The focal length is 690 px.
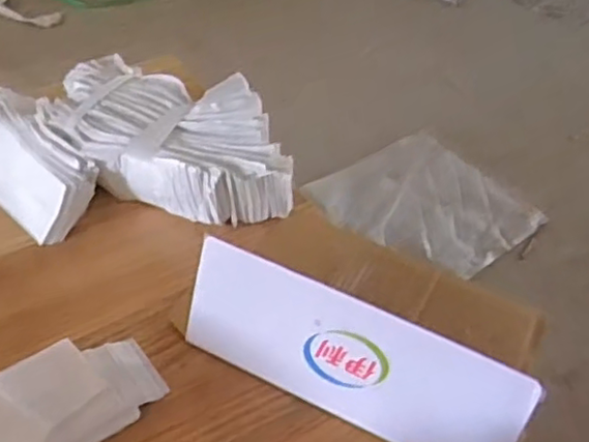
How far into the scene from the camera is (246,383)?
2.245ft

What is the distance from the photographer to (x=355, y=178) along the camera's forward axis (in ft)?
5.53

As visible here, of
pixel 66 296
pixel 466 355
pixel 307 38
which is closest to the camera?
pixel 466 355

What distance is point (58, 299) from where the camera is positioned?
751 millimetres

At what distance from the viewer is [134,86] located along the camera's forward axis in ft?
2.95

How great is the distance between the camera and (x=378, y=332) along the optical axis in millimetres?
615

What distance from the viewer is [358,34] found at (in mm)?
2292

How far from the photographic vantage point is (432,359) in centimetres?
60.0

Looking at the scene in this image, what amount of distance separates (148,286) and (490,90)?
1440mm

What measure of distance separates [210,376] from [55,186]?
29.2 centimetres

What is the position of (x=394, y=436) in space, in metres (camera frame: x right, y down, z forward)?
(0.096, 0.206, 0.648)

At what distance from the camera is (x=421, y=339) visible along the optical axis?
0.60 metres

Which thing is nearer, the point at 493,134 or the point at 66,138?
the point at 66,138

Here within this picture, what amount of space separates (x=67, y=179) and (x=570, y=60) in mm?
1433

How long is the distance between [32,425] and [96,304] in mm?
170

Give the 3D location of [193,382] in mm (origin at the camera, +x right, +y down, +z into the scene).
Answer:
(-102, 163, 684)

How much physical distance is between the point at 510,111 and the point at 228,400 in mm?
1446

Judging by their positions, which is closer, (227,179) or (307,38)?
(227,179)

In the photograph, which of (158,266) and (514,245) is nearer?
(158,266)

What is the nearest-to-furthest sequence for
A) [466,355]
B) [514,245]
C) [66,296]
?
1. [466,355]
2. [66,296]
3. [514,245]

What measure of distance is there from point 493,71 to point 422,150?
0.39 metres

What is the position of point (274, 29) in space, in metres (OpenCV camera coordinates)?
(-0.061, -0.587, 2.160)

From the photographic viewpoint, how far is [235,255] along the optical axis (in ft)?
2.14
